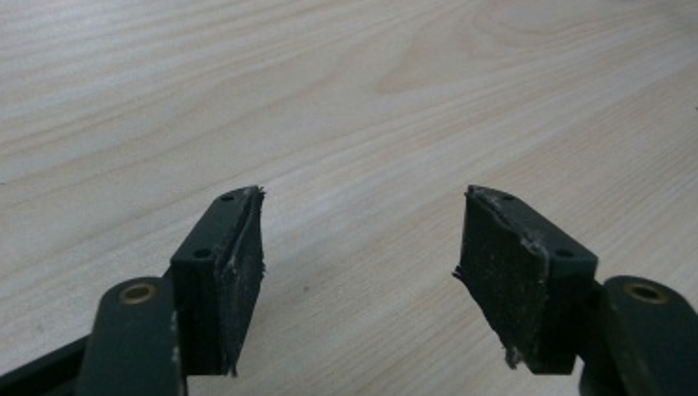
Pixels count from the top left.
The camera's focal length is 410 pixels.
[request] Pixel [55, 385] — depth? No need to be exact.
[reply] 0.06 metres
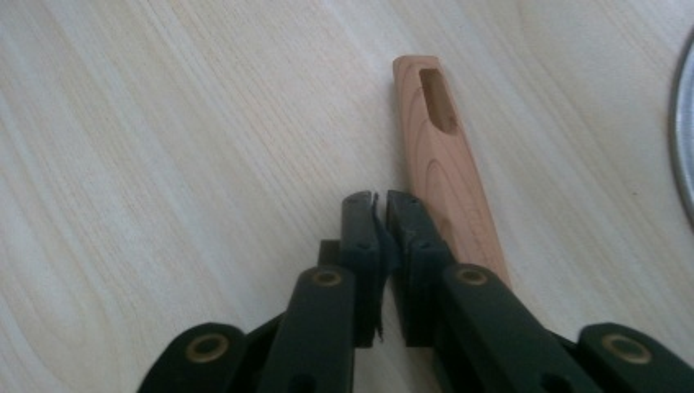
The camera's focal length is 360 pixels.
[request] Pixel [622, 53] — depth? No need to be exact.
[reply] 0.12 metres
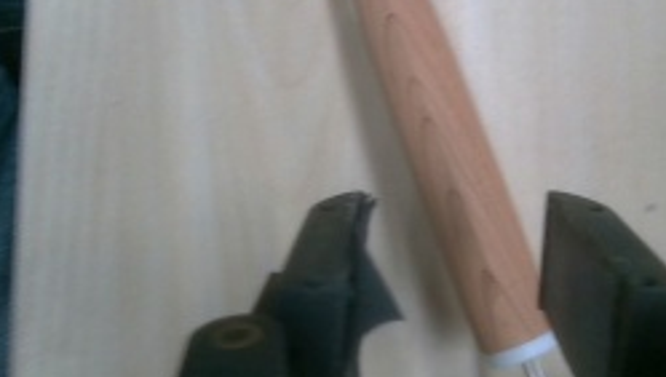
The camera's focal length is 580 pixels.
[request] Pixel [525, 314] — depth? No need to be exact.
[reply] 0.13 metres
